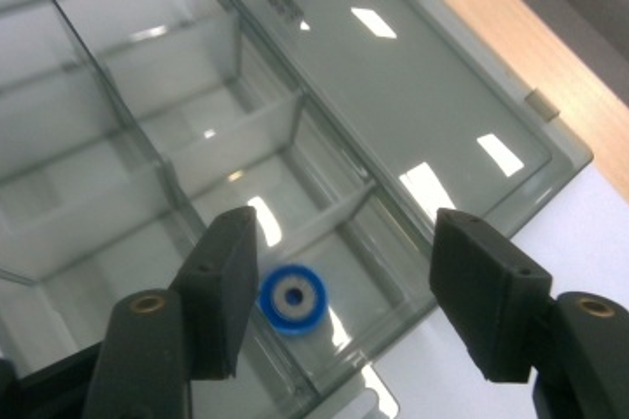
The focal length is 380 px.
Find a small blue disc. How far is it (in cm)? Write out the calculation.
Position in the image: (294, 301)
Edge pixels: (269, 274), (316, 321)
Apparent size = sqrt((316 - 269)^2 + (321 - 274)^2) = 66 px
True size: about 2.7 cm
Depth = focal length * true size / apparent size = 380 * 2.7 / 66 = 15.5 cm
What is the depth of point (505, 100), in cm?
22.6
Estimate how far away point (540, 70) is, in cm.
27.7
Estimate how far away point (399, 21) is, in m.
0.237
